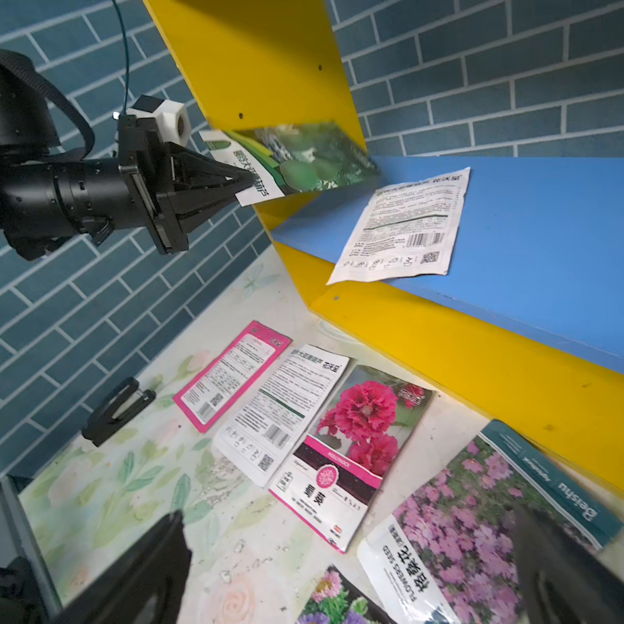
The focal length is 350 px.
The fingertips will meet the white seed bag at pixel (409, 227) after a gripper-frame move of 6.7 centimeters right, 1.0 centimeters up and 29.8 centimeters forward.
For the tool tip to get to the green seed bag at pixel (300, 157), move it 4.4 centimeters left, 6.9 centimeters up and 32.5 centimeters forward.
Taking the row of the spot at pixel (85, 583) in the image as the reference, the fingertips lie above it.
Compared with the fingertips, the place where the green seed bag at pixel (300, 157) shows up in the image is higher.
